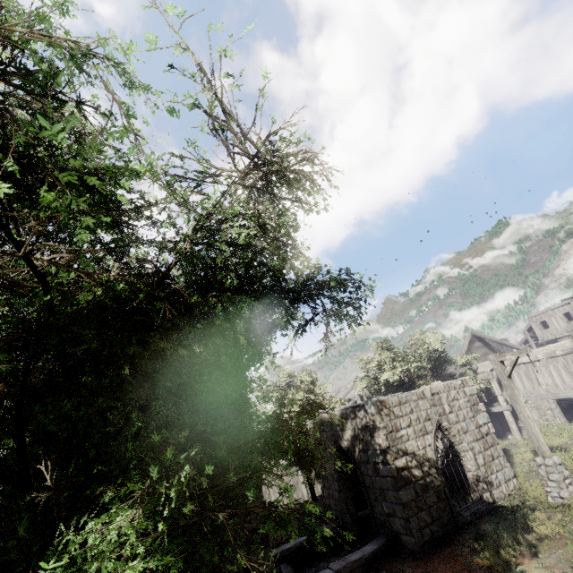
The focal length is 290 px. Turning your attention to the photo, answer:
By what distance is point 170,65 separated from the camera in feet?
8.69

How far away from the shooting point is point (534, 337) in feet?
118

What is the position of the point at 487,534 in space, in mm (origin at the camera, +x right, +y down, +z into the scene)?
(5706, 7027, 8133)

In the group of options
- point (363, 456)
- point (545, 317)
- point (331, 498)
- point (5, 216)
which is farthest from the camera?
point (545, 317)

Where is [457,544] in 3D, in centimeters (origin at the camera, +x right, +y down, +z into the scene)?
(539, 811, 900)

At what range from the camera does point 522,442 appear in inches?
663

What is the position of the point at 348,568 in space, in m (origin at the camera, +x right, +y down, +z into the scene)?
(2.03, 9.20, 9.36)

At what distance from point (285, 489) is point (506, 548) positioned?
361 inches

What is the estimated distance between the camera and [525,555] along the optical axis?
25.1ft

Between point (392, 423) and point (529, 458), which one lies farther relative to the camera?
point (529, 458)

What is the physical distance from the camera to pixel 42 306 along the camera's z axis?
2.83 meters

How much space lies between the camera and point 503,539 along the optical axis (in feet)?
26.7

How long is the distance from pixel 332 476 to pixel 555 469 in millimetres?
8400

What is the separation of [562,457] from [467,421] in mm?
4489

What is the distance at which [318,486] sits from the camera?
26375 millimetres

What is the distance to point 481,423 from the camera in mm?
12547

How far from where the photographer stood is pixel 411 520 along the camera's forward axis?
957 cm

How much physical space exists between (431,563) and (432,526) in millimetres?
1246

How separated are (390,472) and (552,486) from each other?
202 inches

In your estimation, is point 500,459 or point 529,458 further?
point 529,458

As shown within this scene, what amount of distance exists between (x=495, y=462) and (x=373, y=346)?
1239 centimetres

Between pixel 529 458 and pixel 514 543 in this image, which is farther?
pixel 529 458

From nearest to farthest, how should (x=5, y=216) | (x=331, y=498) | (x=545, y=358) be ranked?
(x=5, y=216), (x=331, y=498), (x=545, y=358)
